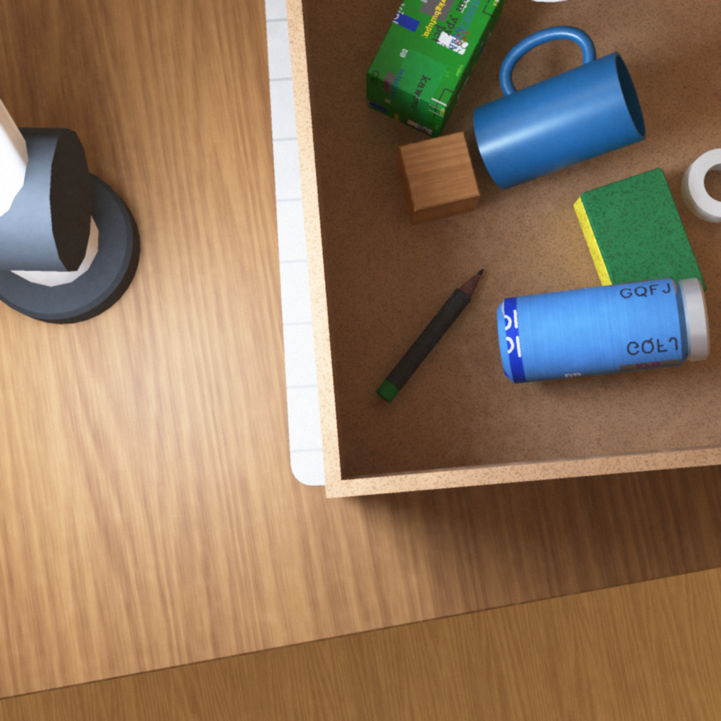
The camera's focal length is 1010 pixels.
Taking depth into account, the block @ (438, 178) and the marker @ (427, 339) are 12.6 centimetres apart.
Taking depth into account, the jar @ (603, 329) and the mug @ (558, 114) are 16.2 centimetres apart.
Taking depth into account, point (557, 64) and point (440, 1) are 12.7 centimetres apart.
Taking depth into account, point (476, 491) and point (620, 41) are 39.1 centimetres apart.
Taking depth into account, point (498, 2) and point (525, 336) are 25.7 centimetres apart.
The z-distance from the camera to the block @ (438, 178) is 77.2 centimetres.
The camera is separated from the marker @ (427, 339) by 79.7 centimetres.
